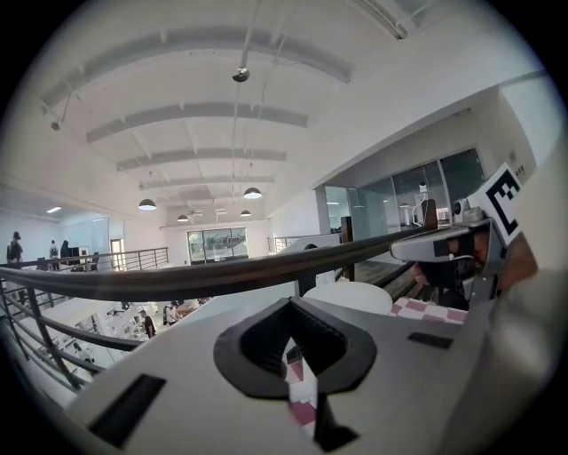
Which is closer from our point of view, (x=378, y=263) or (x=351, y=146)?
(x=351, y=146)

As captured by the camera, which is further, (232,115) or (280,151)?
(280,151)

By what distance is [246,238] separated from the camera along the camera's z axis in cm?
575.8

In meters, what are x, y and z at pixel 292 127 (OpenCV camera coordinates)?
(0.183, -2.584, 2.906)

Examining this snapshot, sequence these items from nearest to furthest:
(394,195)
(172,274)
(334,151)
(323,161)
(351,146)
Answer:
(172,274) → (351,146) → (334,151) → (323,161) → (394,195)

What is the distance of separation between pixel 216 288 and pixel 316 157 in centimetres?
316.0

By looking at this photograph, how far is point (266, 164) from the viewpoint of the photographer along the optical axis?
4.45 metres

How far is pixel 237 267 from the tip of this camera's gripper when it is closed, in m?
0.24

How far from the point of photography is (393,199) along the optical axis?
305.8 cm

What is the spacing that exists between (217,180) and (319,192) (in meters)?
3.87

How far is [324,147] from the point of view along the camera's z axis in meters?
2.45

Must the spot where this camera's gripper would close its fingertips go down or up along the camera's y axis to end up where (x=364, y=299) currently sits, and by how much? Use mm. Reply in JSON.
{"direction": "down", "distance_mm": 56}

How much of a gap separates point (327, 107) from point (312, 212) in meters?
2.50

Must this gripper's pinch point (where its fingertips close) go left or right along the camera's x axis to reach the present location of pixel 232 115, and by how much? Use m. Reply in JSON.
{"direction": "left", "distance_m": 1.146}

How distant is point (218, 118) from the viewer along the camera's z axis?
7.272 feet

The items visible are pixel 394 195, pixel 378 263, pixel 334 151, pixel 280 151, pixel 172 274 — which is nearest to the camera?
pixel 172 274

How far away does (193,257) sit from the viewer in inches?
195.72

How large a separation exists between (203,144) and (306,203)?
3.43m

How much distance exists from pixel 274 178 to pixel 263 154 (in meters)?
1.58

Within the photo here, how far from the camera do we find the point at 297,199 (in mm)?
4215

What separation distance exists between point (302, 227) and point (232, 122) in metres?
3.42

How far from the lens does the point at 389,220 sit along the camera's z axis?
10.758 feet

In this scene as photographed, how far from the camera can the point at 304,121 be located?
2796mm

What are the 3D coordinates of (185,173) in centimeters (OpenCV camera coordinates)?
(-360.8, -201.6, 396.5)

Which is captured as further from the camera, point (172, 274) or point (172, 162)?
point (172, 162)

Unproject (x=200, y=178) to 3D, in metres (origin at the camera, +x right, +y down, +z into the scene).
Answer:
(-3.293, -1.994, 4.496)

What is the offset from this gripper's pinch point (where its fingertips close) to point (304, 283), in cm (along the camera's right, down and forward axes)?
(5.1, 11.1, 27.5)
